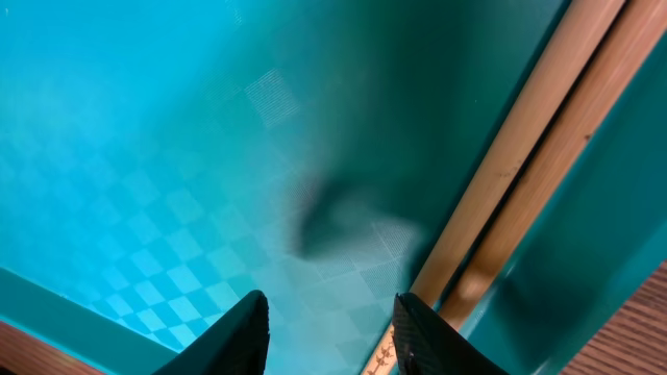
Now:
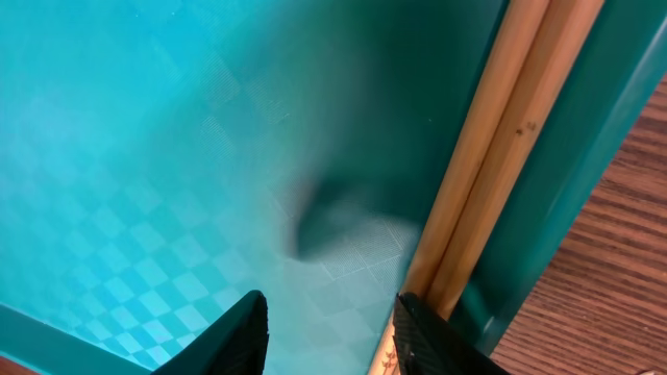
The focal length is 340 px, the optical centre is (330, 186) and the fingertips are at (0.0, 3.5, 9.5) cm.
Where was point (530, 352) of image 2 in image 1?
[608, 348]
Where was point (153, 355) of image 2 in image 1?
[176, 335]
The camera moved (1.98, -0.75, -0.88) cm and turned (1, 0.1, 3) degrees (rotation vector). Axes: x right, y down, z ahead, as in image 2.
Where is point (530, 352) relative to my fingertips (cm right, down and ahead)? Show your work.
In image 1: (608, 348)
Lens distortion: small
Corrected for the turn = (608, 348) rotated by (-1, -0.1, -3) degrees = (618, 340)
Disparity in x = 618 − 530 = 88 px
Pixels from centre = 618 − 330 = 288 px
Depth = (focal length × move right − pixels from centre × move ahead) ÷ disparity = (340 × 1.98 − 288 × (-0.88)) ÷ 88 = (673.2 − (-253.44)) ÷ 88 = 926.64 ÷ 88 = 10.5 cm
Right of the camera = (x − centre x) × depth ÷ focal length = (530 − 330) × 10.5 ÷ 340 = 6.2 cm
Down from the camera = (y − centre y) × depth ÷ focal length = (352 − 186) × 10.5 ÷ 340 = 5.1 cm
Offset = (right, down, depth) − fingertips = (6.2, 5.1, 10.5) − (0.0, 3.5, 9.5) = (6.2, 1.6, 1.0) cm
If I closed now, would that point be between the fingertips? no
